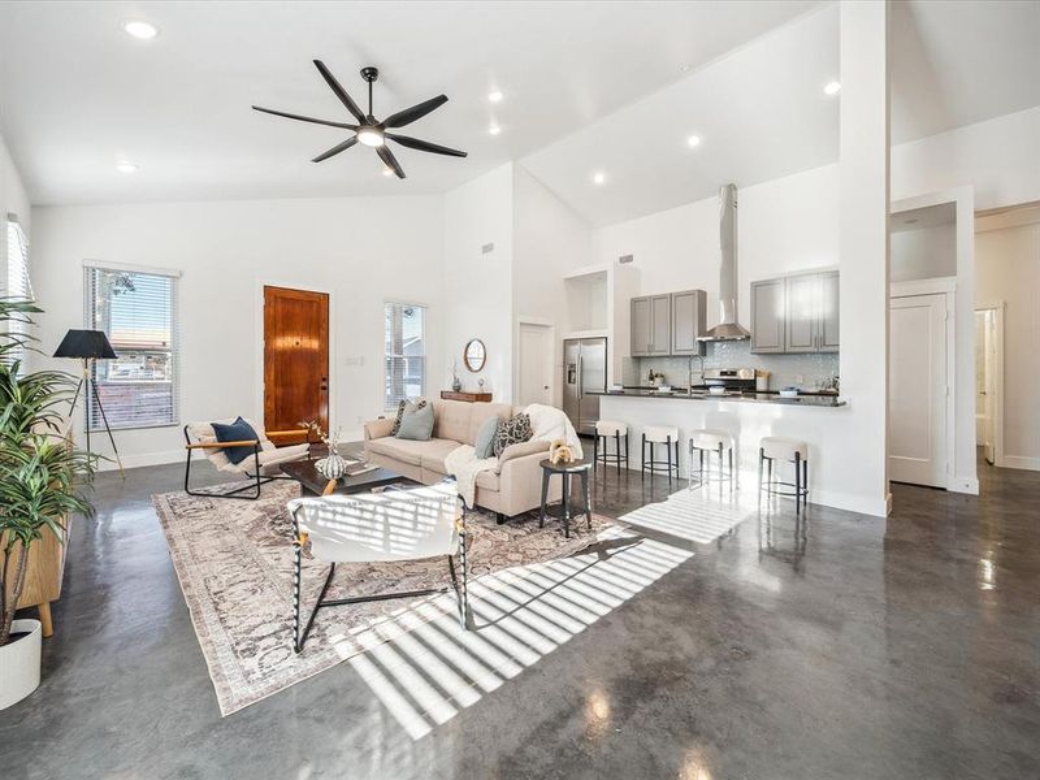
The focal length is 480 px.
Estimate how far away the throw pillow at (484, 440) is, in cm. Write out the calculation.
Edge pixels: (488, 417), (482, 459)
True size: about 37.2 cm
Size in the image = sqrt((488 - 482)^2 + (459 - 417)^2) = 42 px
Depth = focal length * true size / size in the image = 480 * 37.2 / 42 = 425.1 cm
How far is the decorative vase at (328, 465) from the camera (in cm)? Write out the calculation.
Edge pixels: (318, 473), (343, 458)
True size: about 22.7 cm
Size in the image = sqrt((343 - 318)^2 + (473 - 458)^2) = 29 px
Depth = focal length * true size / size in the image = 480 * 22.7 / 29 = 375.7 cm
